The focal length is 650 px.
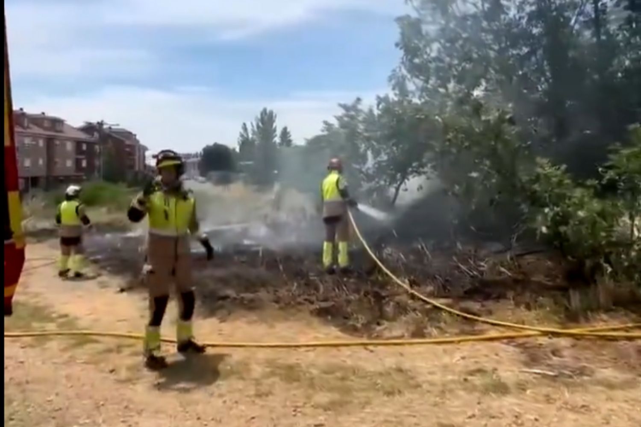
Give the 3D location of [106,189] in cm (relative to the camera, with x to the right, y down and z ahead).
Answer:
(-689, -78, 2073)

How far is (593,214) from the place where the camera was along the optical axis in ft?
21.5

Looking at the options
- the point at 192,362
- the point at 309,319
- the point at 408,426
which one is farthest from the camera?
the point at 309,319

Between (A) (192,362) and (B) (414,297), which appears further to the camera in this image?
(B) (414,297)

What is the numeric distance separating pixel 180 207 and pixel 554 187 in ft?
13.3

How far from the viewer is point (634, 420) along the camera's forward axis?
12.5ft

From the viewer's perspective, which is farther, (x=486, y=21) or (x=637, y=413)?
(x=486, y=21)

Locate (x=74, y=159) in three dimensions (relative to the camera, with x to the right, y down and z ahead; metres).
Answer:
(-14.31, -3.17, 37.53)

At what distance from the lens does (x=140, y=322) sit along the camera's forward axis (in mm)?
6500

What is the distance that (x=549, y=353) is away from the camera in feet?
16.6

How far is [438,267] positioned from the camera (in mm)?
8219

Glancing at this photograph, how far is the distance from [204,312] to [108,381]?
221cm

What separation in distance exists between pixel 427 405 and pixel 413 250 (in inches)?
223

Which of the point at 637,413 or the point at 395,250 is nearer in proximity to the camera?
the point at 637,413

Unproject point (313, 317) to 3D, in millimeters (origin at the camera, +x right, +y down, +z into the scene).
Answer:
(-67, 1045, 6508)

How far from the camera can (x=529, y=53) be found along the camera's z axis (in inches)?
406

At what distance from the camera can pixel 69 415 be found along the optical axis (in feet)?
13.2

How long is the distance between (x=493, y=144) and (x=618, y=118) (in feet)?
12.2

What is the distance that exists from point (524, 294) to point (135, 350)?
4002 mm

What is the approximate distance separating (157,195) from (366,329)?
230 cm

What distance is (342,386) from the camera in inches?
176

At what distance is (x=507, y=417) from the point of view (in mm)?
3885

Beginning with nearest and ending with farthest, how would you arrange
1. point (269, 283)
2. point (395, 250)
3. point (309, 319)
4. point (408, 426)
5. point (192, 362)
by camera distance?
point (408, 426) < point (192, 362) < point (309, 319) < point (269, 283) < point (395, 250)
